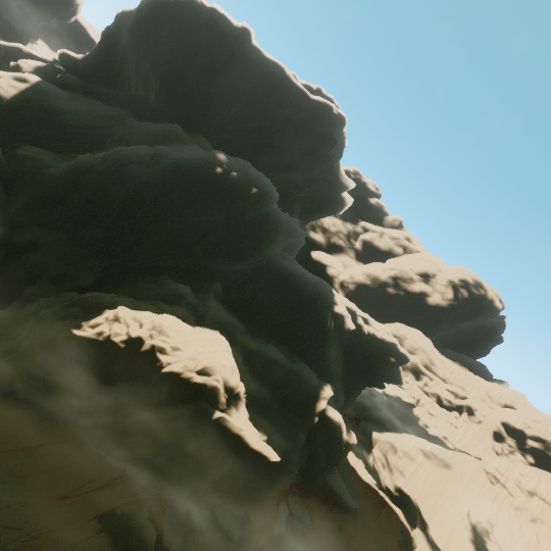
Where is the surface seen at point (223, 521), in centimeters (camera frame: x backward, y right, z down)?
(-2591, -383, 1845)

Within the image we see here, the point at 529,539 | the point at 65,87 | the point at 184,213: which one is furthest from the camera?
the point at 65,87

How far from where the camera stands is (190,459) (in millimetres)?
20575

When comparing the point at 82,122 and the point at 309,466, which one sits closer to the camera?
the point at 309,466

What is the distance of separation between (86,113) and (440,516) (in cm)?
6693

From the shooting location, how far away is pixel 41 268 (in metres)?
29.0

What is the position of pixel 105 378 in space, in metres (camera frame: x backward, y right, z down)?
(-20.32, -10.13, 6.05)

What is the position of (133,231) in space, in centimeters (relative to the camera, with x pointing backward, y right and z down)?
(-3100, -1334, -429)

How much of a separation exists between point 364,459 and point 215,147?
177 feet

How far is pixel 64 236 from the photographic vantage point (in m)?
31.3

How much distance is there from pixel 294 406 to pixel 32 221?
30.2 metres

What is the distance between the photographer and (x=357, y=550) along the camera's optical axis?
35802mm

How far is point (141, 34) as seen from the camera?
151ft

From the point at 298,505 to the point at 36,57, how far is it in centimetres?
7085

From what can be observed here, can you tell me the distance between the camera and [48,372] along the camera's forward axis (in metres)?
20.3

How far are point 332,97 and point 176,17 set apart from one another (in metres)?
28.0

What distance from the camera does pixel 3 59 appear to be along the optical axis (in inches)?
1912

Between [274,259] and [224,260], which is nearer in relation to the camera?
[224,260]

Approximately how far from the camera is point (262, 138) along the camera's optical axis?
48.1 metres

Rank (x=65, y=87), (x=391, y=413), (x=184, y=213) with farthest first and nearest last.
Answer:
1. (x=391, y=413)
2. (x=65, y=87)
3. (x=184, y=213)

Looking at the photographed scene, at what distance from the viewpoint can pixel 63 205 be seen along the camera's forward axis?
32.7 m

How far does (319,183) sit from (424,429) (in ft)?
157

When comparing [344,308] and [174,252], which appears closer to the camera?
[174,252]
